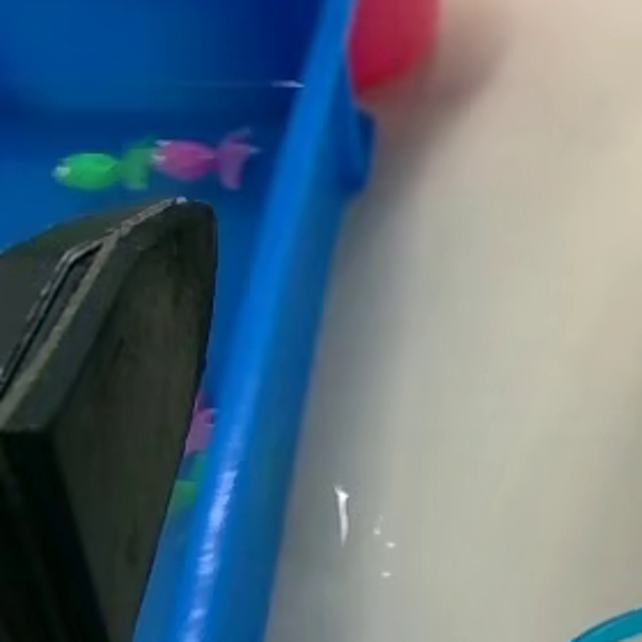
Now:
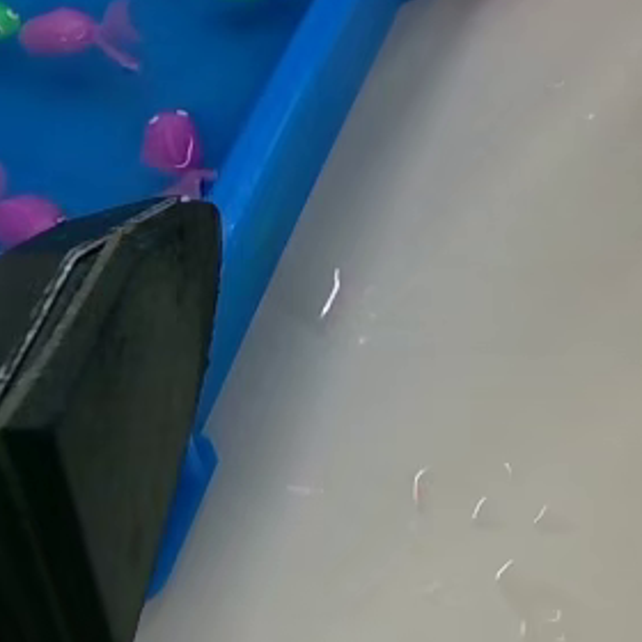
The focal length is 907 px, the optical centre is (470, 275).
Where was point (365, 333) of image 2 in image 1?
[386, 565]
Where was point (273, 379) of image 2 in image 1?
[307, 641]
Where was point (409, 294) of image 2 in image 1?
[419, 511]
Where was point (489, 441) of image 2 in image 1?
out of view
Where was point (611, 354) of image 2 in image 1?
[631, 518]
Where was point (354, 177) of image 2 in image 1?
[338, 402]
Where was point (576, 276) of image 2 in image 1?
[578, 443]
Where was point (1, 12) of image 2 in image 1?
out of view
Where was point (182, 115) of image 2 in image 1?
hidden
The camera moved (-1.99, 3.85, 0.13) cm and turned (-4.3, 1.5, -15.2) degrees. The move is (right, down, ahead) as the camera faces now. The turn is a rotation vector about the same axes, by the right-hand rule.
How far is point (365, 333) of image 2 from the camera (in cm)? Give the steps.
In image 1: (386, 565)
Lens distortion: small
Corrected for the turn = (386, 565) rotated by (4.3, -1.5, 15.2) degrees = (301, 459)
Disparity in y = 459 - 333 = 126 px
Pixels from centre = 459 - 275 = 184 px
Depth = (focal length * move down - pixels from centre * move ahead) / disparity = (907 * 3.85 - 184 * 0.13) / 126 = (3491.95 - 23.92) / 126 = 3468.03 / 126 = 27.5 cm
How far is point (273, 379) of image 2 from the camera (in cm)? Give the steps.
In image 1: (307, 641)
Lens distortion: small
Corrected for the turn = (307, 641) rotated by (4.3, -1.5, 15.2) degrees = (207, 510)
Disparity in y = 510 - 379 = 131 px
Pixels from centre = 510 - 275 = 235 px
Depth = (focal length * move down - pixels from centre * move ahead) / disparity = (907 * 3.85 - 235 * 0.13) / 131 = (3491.95 - 30.55) / 131 = 3461.4 / 131 = 26.4 cm
